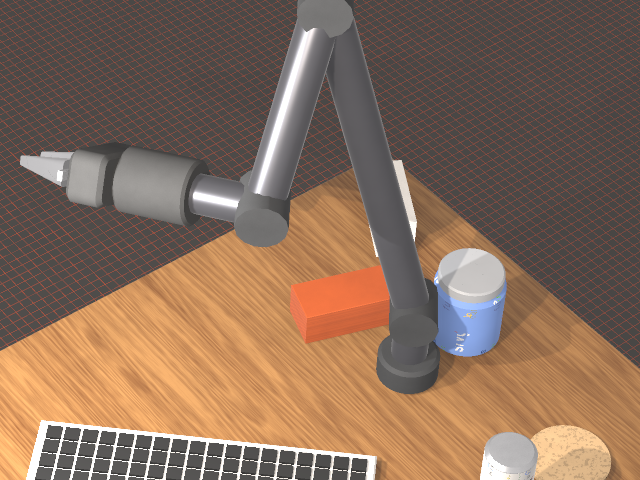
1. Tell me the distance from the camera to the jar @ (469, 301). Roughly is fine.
2.3 metres
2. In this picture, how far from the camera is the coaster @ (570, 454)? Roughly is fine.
2.3 metres
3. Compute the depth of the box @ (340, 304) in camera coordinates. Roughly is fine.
2.4 metres
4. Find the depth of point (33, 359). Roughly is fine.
2.4 metres
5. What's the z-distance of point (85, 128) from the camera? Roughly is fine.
3.6 metres
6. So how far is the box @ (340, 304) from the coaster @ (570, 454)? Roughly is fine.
0.3 metres
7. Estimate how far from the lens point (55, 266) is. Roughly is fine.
3.4 metres
